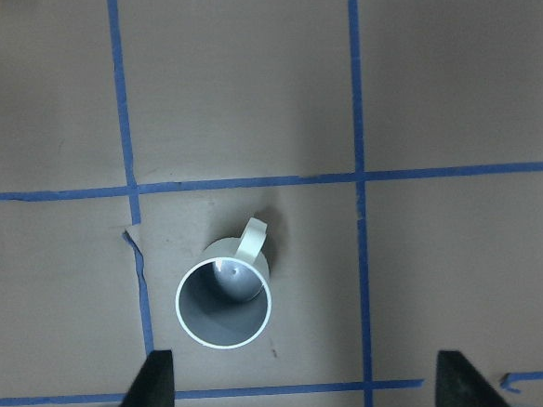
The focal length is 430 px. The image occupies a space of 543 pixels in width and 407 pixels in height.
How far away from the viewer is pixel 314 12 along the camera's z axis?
1.284ft

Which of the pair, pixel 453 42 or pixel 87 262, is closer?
pixel 453 42

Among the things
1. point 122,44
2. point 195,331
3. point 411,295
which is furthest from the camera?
point 411,295

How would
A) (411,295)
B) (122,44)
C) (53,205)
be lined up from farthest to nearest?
1. (411,295)
2. (53,205)
3. (122,44)

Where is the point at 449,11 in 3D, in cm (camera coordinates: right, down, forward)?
(16.3, -17.6, 39.4)

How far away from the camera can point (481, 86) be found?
0.408 meters

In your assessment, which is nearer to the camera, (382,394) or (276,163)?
(276,163)

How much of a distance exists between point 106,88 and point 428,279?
1.208 feet

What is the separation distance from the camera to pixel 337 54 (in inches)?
15.70

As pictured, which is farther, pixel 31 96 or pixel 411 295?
pixel 411 295

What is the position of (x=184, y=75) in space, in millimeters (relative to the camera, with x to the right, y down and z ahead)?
(-81, -119, 399)

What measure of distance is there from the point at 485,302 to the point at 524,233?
0.082 m

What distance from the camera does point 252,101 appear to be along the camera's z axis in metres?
0.405

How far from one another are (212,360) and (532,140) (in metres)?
0.392

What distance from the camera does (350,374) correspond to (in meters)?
0.463

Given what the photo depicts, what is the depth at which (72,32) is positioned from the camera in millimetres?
389

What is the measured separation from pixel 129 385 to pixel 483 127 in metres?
0.447

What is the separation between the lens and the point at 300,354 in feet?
1.500

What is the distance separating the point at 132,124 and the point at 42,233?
143 mm

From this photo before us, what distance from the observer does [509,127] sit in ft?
1.366

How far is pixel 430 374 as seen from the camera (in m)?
0.467

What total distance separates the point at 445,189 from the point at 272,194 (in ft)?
0.562

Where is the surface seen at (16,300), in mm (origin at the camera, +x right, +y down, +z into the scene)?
(-261, 99, 437)
